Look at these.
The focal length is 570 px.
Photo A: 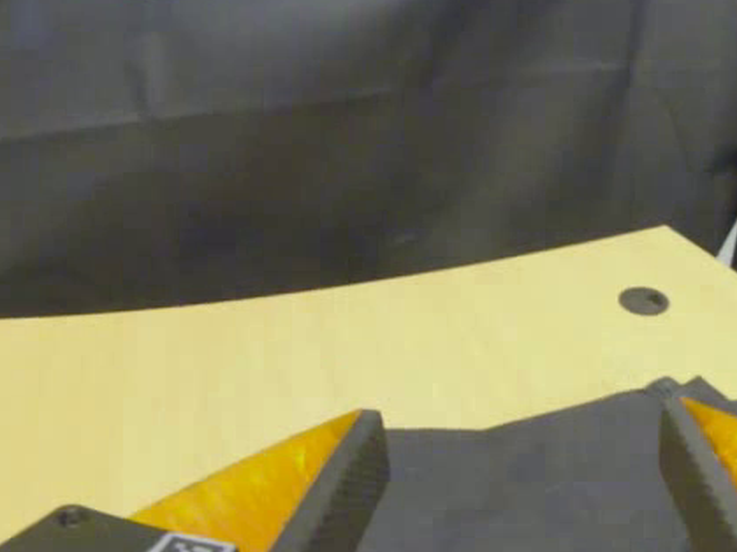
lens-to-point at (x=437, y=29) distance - 24.1 in
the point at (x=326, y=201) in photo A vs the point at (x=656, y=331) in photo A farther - The point at (x=326, y=201) in photo A
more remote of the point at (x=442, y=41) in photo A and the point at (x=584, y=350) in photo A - The point at (x=442, y=41) in photo A
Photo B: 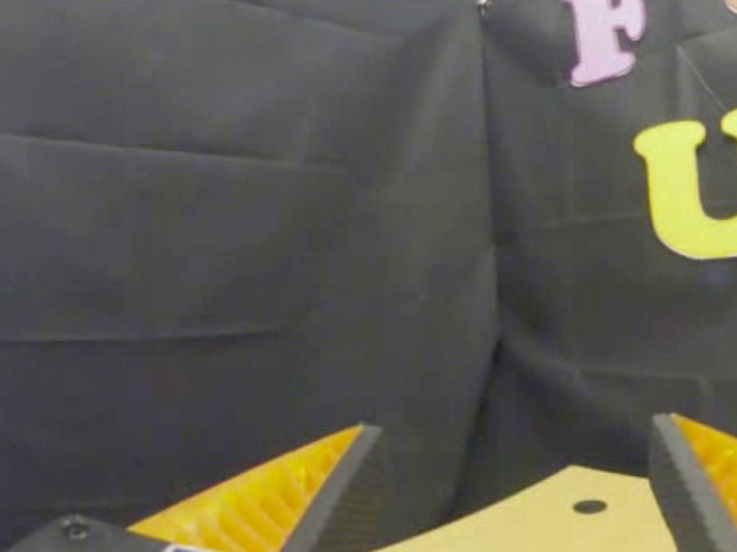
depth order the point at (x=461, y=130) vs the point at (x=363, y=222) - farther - The point at (x=461, y=130)
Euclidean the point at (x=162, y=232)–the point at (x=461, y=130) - 45.0 in
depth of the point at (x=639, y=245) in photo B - 59.5 in
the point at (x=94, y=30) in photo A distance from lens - 21.9 in
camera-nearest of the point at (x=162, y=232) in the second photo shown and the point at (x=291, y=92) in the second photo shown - The point at (x=162, y=232) in the second photo shown
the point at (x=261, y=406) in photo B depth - 56.1 in
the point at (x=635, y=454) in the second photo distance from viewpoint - 59.1 in
